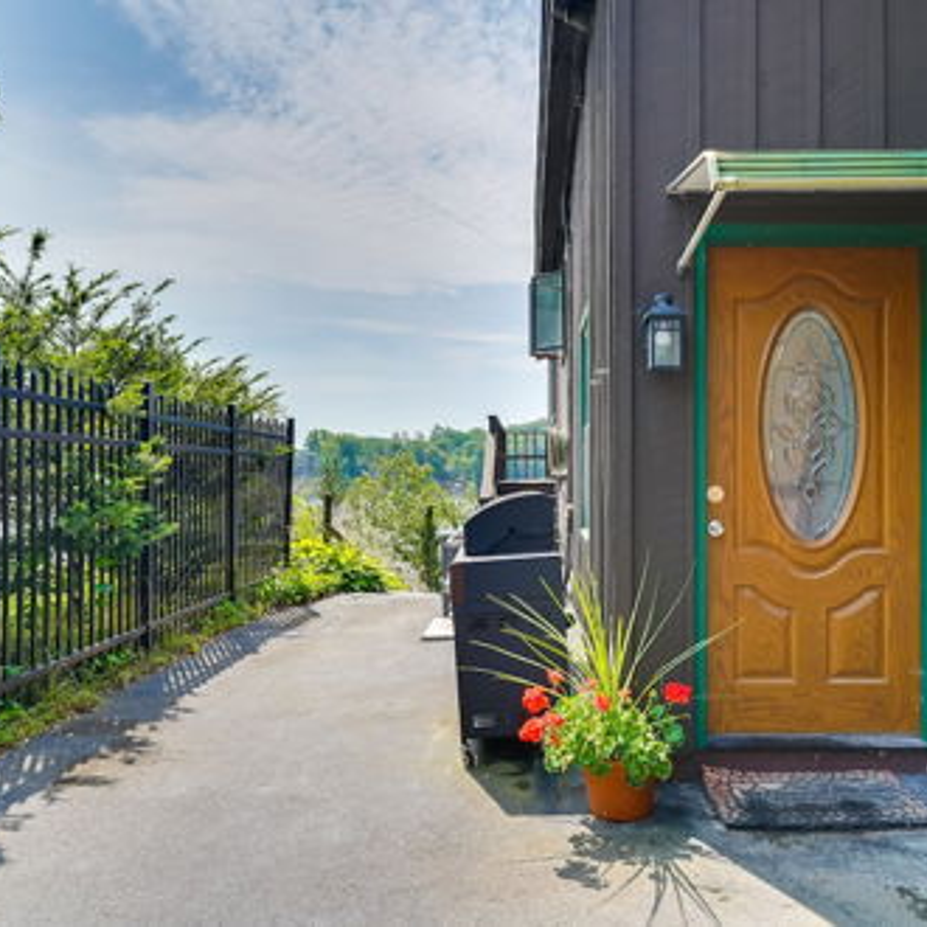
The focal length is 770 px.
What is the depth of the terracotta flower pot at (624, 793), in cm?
284.0
